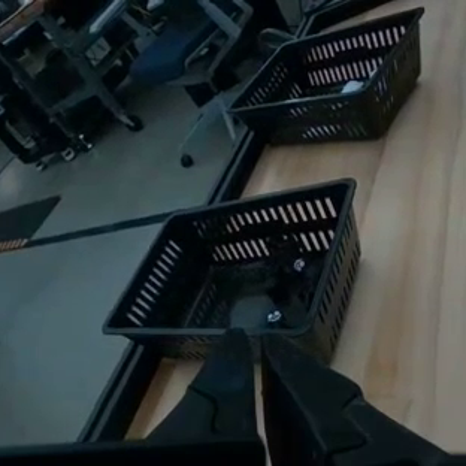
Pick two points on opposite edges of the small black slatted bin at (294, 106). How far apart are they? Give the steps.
Physical span ≈ 16.7 cm
Edge pixels: (234, 116), (421, 67)
Apparent span = √((421 − 234)² + (116 − 67)²) = 193 px
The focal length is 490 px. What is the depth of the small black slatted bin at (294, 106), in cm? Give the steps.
Distance = focal length × physical span / apparent span = 490 × 16.7 / 193 = 42.4 cm
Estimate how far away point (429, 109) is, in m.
0.38
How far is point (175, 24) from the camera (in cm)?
237.4
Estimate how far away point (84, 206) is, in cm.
301.1
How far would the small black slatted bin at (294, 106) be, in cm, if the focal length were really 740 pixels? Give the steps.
Distance = focal length × physical span / apparent span = 740 × 16.7 / 193 = 64.0 cm
